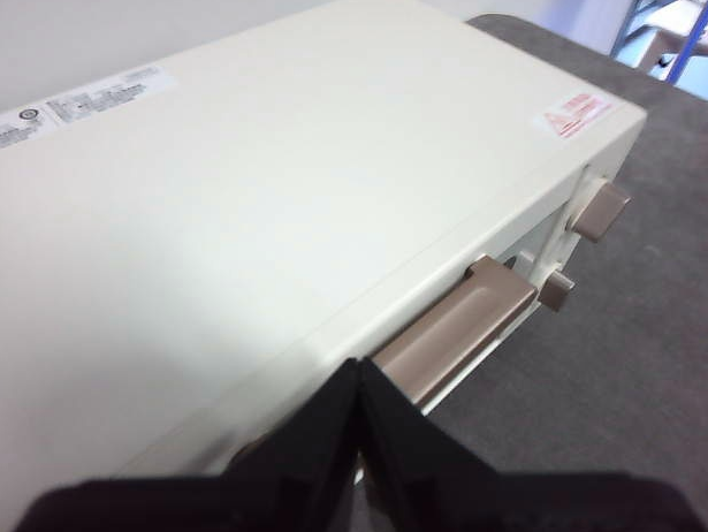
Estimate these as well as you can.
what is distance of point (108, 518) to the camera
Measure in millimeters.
52 mm

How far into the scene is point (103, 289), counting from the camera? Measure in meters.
0.189 m

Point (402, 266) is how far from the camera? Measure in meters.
0.203 m

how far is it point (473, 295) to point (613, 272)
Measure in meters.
0.332 m

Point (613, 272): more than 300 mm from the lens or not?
Yes

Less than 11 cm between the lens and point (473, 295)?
No

